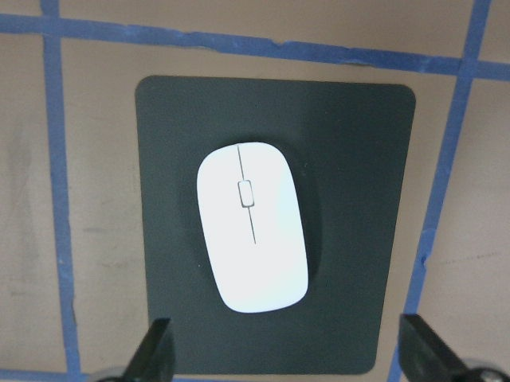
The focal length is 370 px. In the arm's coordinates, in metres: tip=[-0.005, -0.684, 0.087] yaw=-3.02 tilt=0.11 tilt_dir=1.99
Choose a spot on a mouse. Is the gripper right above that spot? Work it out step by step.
Mouse: pixel (249, 206)
Where the gripper would land: (272, 264)
Offset right in the picture ≈ -0.014 m
Offset up in the picture ≈ 0.037 m
Picture right, in the arm's axes = (cos(yaw), sin(yaw)) = (cos(-3.02), sin(-3.02)) = (-0.993, -0.121)
Picture up, in the arm's axes = (-sin(yaw), cos(yaw)) = (0.121, -0.993)
Move = offset right × picture right + offset up × picture up = -0.014 × (-0.993, -0.121) + 0.037 × (0.121, -0.993) = (0.018, -0.035) m
Goal = tip + move = (-0.005, -0.684) + (0.018, -0.035) = (0.013, -0.719) m
Distance to move = √(0.018² + (-0.035)²) = 0.039 m
Lined up (within 0.02 m)? 0.039 ≥ 0.02, so no
